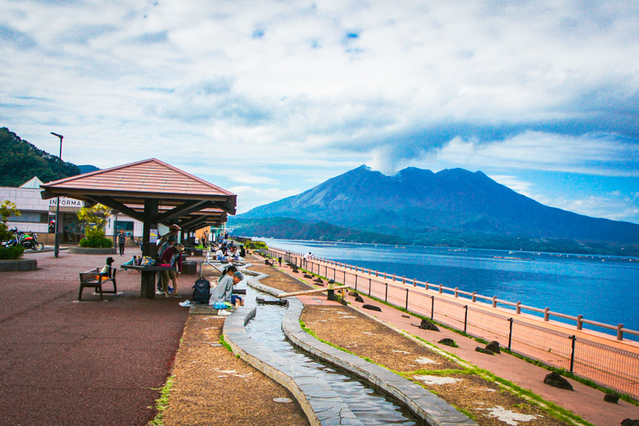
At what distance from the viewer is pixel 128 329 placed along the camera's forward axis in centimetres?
802

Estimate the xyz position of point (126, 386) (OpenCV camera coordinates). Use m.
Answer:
(-2.24, 2.01, 5.16)

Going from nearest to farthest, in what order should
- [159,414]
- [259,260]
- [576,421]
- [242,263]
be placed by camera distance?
[159,414] → [576,421] → [242,263] → [259,260]

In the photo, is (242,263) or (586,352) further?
(242,263)

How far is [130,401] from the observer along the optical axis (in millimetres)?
4703

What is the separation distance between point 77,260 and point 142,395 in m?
21.7

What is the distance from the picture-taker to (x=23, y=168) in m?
60.6

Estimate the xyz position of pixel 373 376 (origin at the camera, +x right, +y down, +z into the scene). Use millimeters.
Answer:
(712, 2169, 5914)

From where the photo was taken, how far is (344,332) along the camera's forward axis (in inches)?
377

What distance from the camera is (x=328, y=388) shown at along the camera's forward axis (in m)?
5.17

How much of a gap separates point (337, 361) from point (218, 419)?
8.63ft

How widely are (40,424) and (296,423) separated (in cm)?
232

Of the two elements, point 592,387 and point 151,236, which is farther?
point 151,236

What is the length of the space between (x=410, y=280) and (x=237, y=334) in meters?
31.0

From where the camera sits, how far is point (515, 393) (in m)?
6.04

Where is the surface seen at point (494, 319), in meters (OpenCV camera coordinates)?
(7.36, 4.46, 18.75)

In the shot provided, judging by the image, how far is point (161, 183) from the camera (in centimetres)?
1138

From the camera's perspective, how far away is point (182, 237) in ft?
86.0

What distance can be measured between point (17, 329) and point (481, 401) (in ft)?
24.1

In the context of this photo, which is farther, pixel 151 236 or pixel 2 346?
pixel 151 236

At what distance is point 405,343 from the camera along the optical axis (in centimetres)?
887

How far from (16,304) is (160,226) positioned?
469 centimetres

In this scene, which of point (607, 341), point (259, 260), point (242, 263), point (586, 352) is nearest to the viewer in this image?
point (586, 352)
